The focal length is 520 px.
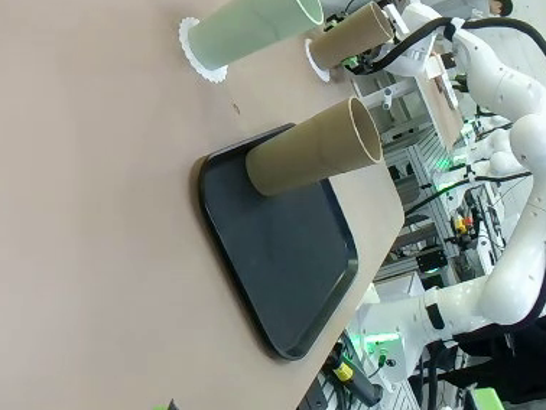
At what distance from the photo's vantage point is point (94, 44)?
1.620ft

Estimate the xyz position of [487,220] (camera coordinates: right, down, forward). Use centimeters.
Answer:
(125.1, 8.5, 287.8)

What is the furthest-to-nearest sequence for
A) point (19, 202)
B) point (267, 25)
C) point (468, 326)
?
1. point (468, 326)
2. point (267, 25)
3. point (19, 202)

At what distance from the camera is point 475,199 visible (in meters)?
2.85

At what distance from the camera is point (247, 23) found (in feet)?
1.99

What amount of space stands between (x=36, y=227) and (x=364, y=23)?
778 mm

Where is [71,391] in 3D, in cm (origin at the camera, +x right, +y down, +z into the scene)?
(-15.2, 13.8, 35.3)

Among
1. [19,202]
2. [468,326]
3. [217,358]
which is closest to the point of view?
[19,202]

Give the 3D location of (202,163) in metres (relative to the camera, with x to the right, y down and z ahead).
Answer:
(-0.077, -0.045, 0.570)

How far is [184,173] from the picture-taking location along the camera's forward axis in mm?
558

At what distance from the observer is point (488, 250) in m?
2.62

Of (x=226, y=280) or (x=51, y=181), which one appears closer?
(x=51, y=181)

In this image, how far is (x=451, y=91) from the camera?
289.5 cm

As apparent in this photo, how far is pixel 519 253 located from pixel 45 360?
35.68 inches

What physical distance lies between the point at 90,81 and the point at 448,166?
8.780 ft

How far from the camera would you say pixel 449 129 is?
8.454 feet

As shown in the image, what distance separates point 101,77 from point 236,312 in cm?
28.3

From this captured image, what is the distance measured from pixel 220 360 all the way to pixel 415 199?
7.724ft

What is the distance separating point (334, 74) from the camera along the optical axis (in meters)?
1.11

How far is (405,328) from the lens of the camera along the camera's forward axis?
1.08 metres

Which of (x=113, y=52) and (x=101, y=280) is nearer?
(x=101, y=280)

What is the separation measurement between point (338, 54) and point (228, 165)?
487 mm

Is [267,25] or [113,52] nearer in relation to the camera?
[113,52]
